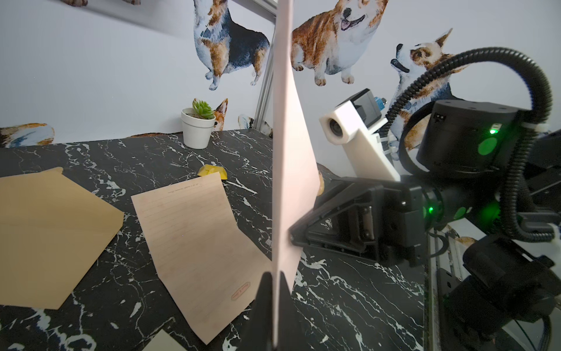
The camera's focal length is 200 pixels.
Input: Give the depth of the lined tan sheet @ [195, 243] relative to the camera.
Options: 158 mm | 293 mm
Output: 293 mm
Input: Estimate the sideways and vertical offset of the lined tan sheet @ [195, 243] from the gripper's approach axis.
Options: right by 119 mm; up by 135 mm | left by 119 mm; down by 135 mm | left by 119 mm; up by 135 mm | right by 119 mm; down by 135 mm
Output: left by 119 mm; down by 135 mm
